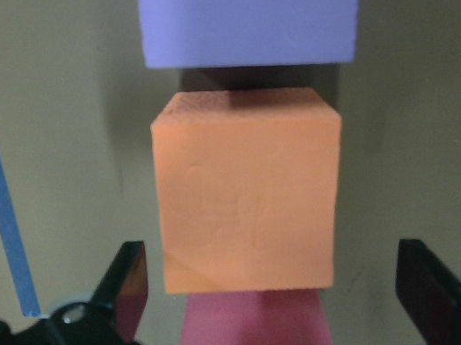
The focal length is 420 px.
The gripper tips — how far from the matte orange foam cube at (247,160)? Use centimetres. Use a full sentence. From the end effector fingertips to the matte orange foam cube at (247,160) it is 4.7 cm.
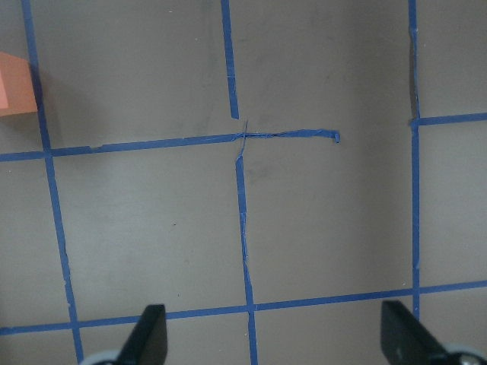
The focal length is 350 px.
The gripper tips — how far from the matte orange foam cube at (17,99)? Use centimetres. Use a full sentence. From the end effector fingertips to the matte orange foam cube at (17,99) it is 39.6 cm.
